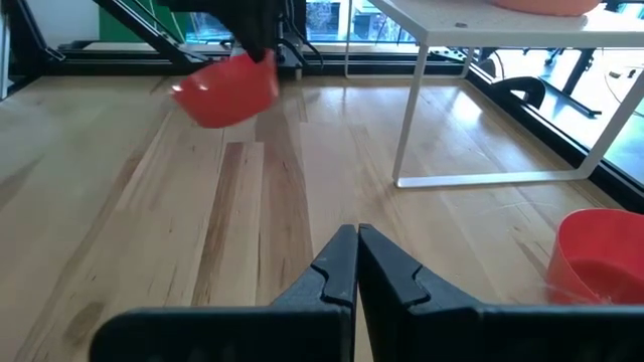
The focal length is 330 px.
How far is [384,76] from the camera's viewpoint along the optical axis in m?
0.582

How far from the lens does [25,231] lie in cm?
26.8

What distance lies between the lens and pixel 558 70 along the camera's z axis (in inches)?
106.07

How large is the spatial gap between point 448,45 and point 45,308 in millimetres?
339

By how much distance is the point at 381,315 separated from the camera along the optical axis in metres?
0.074

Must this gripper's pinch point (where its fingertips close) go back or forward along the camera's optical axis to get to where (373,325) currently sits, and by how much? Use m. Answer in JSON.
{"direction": "back", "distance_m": 0.028}

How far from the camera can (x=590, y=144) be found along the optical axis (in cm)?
38.7

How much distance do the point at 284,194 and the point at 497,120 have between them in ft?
1.119

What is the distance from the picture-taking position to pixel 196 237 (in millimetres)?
272

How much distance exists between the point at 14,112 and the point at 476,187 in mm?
581

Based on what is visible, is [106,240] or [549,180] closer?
[106,240]

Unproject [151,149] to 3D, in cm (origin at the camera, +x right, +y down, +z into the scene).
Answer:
(-20.2, -3.7, 37.2)

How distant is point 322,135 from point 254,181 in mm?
119

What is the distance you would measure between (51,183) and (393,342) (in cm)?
38.1

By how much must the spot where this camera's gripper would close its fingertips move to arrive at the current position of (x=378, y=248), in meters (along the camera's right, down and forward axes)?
(0.003, -0.001, -0.024)

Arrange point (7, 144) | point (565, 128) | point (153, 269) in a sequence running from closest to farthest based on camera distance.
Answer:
point (153, 269) < point (7, 144) < point (565, 128)

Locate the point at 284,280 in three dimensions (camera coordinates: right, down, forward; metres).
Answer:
(-0.032, 0.073, 0.243)

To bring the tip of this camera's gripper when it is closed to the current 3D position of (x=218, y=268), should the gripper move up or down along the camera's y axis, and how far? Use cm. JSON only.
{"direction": "down", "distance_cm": 4.8}

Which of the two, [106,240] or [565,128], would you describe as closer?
[106,240]

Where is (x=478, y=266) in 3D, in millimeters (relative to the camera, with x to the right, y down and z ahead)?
(120, 68, 260)

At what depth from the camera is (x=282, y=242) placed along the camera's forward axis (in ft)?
0.890

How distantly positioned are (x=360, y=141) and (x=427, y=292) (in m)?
0.351

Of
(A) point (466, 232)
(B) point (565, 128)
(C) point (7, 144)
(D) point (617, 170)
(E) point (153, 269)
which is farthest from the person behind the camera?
(B) point (565, 128)

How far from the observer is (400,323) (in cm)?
6.2

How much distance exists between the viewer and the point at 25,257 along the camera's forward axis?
0.249 metres

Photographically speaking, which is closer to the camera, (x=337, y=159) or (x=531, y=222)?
(x=531, y=222)

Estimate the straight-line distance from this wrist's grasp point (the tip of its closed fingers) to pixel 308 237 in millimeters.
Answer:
173
